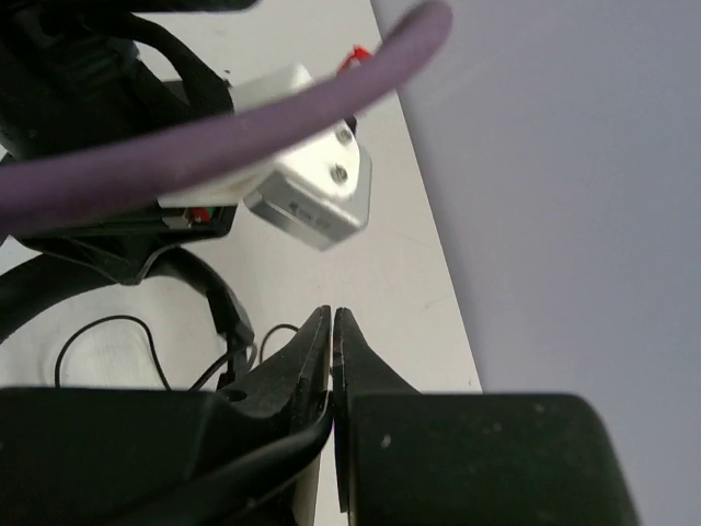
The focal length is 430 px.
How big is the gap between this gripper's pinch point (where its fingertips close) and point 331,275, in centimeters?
38.4

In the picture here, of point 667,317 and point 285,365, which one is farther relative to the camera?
point 667,317

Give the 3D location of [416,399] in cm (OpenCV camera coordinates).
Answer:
(0.5, 1.0, 3.4)

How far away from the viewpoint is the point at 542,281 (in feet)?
1.817

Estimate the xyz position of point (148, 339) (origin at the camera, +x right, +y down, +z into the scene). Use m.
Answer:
(-0.188, 0.065, 0.397)

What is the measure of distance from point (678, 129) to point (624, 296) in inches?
7.08

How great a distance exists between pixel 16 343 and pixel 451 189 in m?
0.548

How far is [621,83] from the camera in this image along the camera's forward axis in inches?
17.61

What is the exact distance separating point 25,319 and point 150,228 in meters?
0.134

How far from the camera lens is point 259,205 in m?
0.157

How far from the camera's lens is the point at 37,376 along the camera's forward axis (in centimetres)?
34.5

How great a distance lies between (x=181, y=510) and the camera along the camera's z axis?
0.029 m

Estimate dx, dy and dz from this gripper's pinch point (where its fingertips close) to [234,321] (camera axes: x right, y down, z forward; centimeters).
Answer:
(-5.0, 0.9, 5.9)

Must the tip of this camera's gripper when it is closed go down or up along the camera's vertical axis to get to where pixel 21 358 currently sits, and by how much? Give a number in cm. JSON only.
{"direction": "down", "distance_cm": 5.5}

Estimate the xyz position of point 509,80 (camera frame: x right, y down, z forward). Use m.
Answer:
(0.202, -0.240, 0.541)

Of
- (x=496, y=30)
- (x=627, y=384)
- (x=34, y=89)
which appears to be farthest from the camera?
(x=496, y=30)

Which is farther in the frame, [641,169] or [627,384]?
[627,384]

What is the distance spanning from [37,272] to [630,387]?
0.577 m

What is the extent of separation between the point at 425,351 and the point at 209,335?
0.976 feet

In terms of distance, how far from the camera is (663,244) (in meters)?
0.444

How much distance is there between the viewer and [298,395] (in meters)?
0.075

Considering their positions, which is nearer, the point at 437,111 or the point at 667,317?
the point at 667,317

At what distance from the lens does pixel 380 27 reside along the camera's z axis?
69.0 centimetres

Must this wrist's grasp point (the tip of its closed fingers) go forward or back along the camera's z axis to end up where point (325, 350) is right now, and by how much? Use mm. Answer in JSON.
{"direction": "back", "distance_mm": 44}

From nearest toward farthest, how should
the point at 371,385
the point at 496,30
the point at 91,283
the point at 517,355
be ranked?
the point at 371,385 → the point at 91,283 → the point at 496,30 → the point at 517,355

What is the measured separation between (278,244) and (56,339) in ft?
0.771

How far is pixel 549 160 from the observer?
0.521 meters
